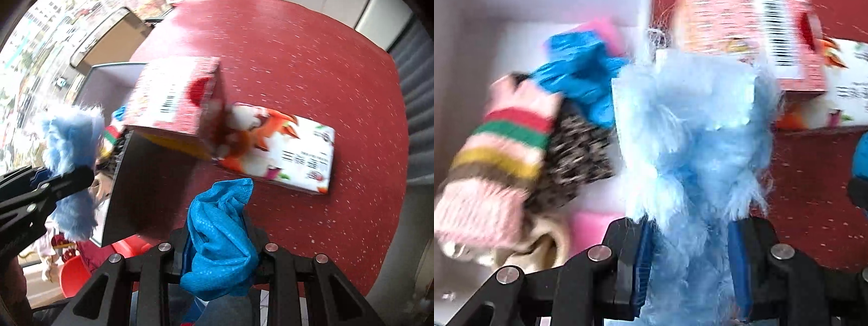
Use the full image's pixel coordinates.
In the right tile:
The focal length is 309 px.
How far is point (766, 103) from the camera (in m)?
0.086
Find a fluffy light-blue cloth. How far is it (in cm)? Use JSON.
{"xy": [691, 154], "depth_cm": 8.5}
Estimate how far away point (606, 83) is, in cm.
23.4
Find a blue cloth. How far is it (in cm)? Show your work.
Pixel: (582, 71)
Endpoints: (569, 99), (606, 45)
Size in pixels = sqrt((606 - 569)^2 + (99 - 45)^2) = 65 px
Real size ≈ 5.0 cm
Depth = focal length * real size / size in pixels = 309 * 5.0 / 65 = 23.8 cm
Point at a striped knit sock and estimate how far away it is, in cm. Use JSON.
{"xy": [497, 165], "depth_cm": 19.9}
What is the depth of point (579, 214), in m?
0.239
